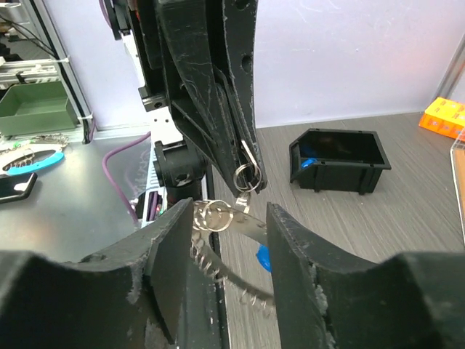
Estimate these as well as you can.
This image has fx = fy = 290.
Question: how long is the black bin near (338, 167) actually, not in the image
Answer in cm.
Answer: 18.9

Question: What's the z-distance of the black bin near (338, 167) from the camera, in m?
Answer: 0.531

